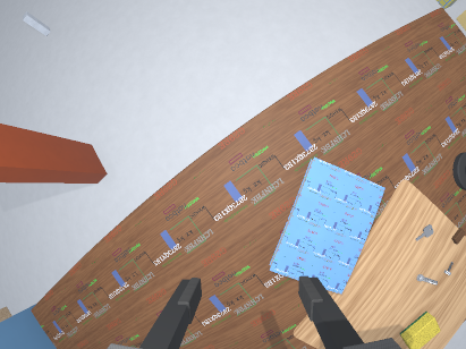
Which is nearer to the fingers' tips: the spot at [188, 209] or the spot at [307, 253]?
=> The spot at [307, 253].
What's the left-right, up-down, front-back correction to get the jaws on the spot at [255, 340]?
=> 12 millimetres to the right, 274 millimetres down, 316 millimetres forward.
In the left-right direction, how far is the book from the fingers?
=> 140 millimetres to the right.
